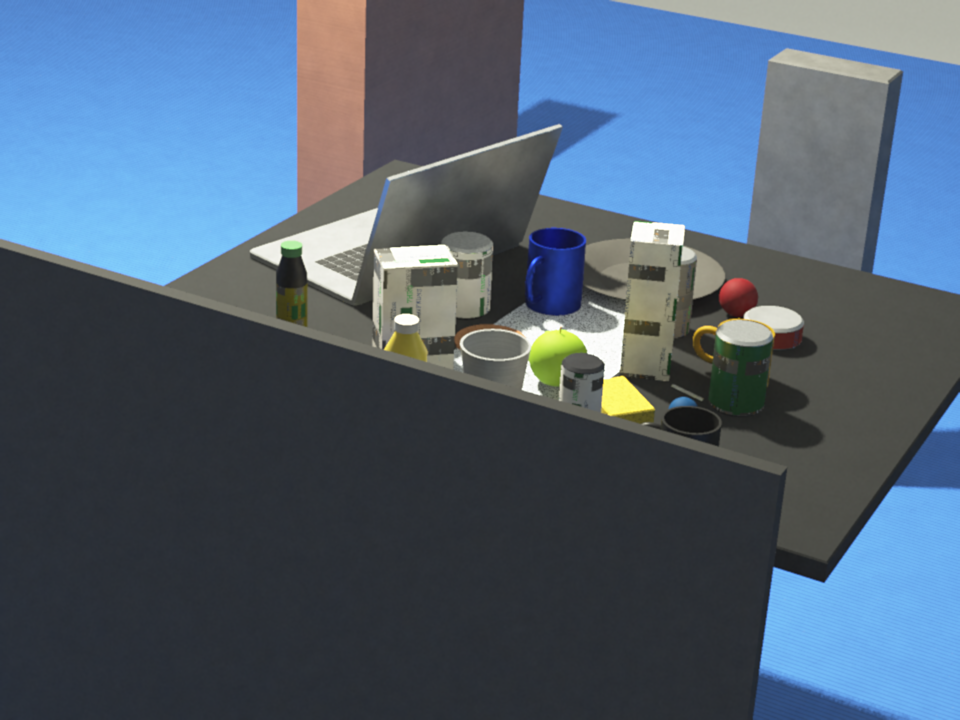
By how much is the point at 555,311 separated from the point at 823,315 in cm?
40.1

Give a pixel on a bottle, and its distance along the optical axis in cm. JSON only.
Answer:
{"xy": [291, 284], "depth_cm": 248.5}

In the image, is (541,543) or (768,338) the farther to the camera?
(768,338)

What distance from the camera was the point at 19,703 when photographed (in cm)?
248.0

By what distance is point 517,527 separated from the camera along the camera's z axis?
1.936m

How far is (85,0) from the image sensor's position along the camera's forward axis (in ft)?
22.627

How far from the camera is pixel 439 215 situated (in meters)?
2.645

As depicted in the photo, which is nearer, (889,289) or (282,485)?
(282,485)

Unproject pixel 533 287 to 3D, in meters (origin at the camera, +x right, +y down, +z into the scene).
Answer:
(0.078, -0.105, 2.639)

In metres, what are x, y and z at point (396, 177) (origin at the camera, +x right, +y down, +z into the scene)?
(-0.115, -0.252, 2.508)

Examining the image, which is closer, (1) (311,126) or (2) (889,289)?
(2) (889,289)

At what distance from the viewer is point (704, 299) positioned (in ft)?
8.918

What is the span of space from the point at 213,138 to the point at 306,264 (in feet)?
9.683

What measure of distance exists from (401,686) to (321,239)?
929 millimetres

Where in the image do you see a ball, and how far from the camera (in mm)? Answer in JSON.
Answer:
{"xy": [738, 297], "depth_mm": 2632}

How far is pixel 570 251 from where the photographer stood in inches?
102.41

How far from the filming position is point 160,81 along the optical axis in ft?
19.891

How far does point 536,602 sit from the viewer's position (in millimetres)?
1962

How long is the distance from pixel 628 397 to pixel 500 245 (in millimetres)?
560
